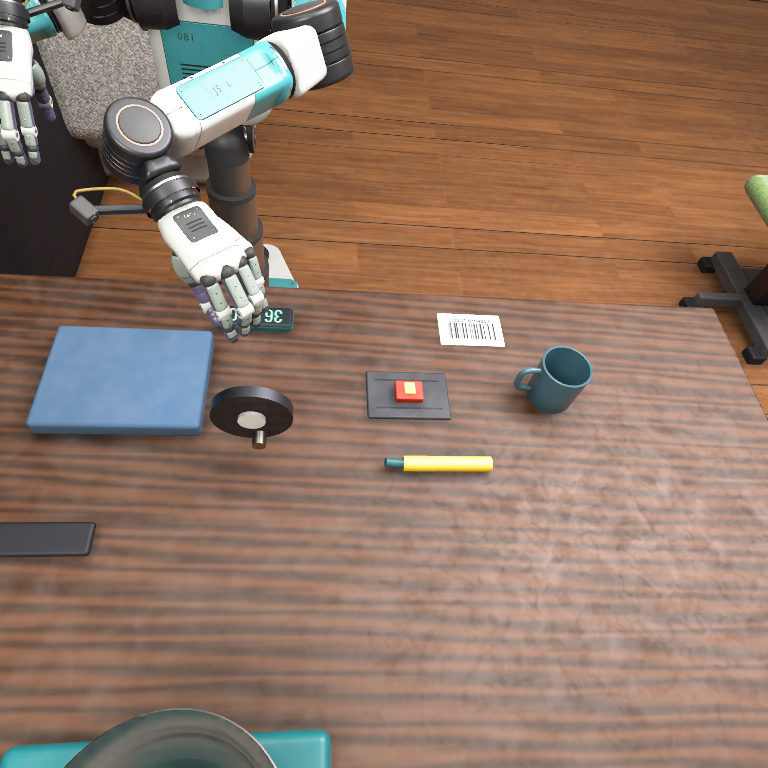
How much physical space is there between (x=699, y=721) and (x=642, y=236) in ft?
8.107

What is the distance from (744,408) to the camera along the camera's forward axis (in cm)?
111.6

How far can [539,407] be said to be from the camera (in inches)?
41.05

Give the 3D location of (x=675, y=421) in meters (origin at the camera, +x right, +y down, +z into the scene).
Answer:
(0.552, 0.071, 1.077)

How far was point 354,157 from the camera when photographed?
9.346 feet

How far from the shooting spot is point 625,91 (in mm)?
3586

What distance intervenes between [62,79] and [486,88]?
2.353 m

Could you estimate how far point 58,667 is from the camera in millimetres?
729

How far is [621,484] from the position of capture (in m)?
0.985

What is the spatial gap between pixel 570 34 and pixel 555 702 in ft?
14.413

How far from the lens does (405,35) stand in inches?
142.90

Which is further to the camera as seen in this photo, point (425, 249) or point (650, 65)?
point (650, 65)

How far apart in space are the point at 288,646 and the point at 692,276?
261.1 cm

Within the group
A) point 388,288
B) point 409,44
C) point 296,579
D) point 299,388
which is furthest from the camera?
point 409,44

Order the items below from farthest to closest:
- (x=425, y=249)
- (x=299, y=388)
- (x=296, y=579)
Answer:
(x=425, y=249) > (x=299, y=388) > (x=296, y=579)

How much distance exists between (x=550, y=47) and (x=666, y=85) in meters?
0.794

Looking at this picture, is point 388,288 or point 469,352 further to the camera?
point 388,288

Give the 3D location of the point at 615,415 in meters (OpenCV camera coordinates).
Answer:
(0.434, 0.059, 1.067)

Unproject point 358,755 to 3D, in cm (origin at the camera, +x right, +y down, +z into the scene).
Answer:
(-3.2, 46.9, 71.8)

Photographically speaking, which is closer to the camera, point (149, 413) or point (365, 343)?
point (149, 413)

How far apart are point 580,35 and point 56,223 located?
3683 millimetres

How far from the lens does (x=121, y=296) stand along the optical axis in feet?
3.527

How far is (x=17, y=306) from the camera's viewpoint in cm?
103.2
